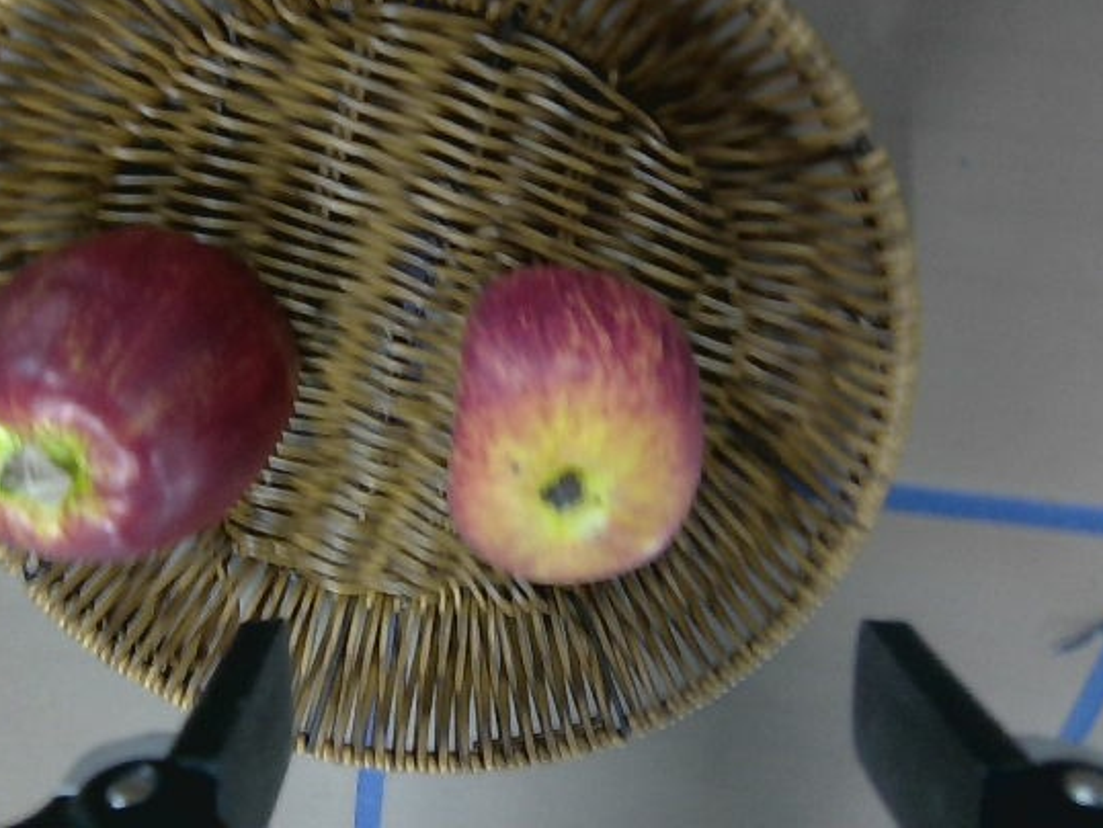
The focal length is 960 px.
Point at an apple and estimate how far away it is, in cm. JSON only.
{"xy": [577, 439], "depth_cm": 21.3}
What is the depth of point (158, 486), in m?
0.212
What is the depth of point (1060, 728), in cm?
33.4
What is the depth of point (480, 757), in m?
0.292
